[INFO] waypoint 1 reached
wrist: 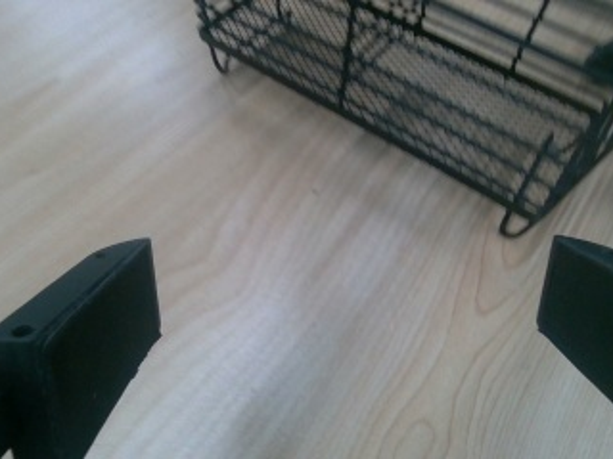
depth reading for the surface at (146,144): 9.1 in
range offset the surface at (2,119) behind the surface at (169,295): 2.1 in
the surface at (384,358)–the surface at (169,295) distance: 3.9 in
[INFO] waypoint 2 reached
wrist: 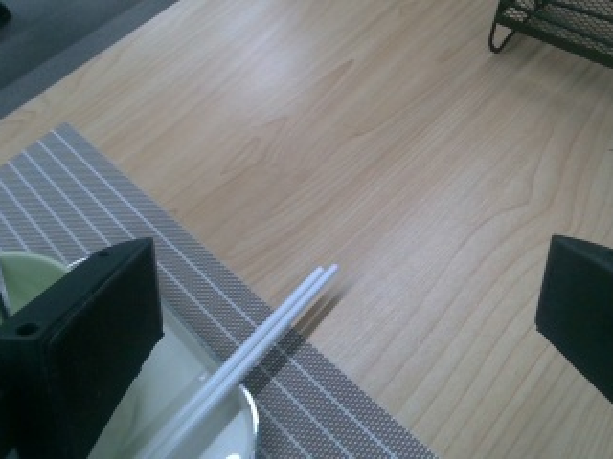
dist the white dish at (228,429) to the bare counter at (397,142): 7.6 in
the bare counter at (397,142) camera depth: 10.5 in
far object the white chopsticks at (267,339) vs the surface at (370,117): the surface at (370,117)
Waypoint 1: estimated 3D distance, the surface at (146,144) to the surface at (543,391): 8.9 in
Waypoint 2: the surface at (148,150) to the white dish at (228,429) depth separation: 4.0 in
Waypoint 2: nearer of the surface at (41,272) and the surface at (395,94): the surface at (41,272)
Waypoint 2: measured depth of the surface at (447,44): 12.1 in
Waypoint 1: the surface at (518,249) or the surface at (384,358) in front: the surface at (384,358)
